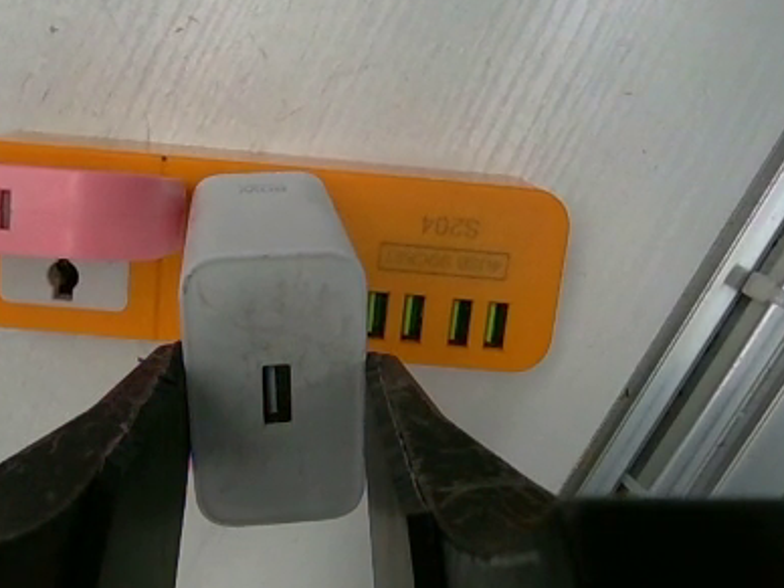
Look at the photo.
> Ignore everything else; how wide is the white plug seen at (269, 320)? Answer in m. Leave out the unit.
0.031
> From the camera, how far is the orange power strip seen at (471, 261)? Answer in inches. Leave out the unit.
8.0
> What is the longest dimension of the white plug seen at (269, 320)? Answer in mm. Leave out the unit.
72
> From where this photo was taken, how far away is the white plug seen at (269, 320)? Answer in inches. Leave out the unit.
5.3
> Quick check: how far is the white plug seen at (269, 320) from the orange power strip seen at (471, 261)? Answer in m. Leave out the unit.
0.085
